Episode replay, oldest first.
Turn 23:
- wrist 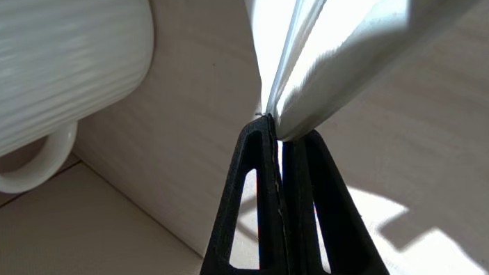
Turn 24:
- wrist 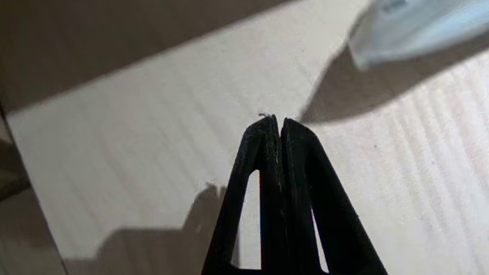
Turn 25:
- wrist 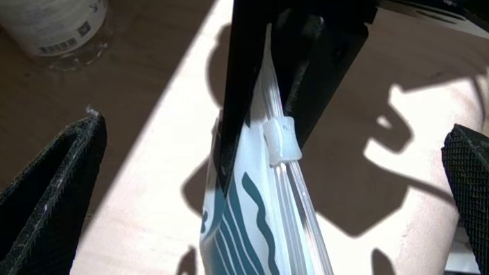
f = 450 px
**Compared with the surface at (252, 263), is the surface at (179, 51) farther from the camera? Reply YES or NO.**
YES

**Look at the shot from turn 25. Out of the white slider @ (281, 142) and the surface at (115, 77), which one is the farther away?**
surface at (115, 77)

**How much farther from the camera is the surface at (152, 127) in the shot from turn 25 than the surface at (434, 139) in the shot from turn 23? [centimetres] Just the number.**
13.6

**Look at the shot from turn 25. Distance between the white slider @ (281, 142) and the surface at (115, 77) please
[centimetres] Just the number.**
23.2

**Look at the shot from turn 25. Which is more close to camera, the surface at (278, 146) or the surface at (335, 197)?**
surface at (278, 146)

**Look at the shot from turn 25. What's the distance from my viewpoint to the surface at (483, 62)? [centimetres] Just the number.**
30.8

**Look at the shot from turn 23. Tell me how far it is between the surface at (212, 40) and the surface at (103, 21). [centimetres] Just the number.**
4.8

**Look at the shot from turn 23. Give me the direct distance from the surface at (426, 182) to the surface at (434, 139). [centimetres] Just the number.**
1.9

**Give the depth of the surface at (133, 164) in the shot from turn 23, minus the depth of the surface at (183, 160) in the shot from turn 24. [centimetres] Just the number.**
6.0

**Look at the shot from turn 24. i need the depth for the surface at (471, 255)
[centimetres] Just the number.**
22.4

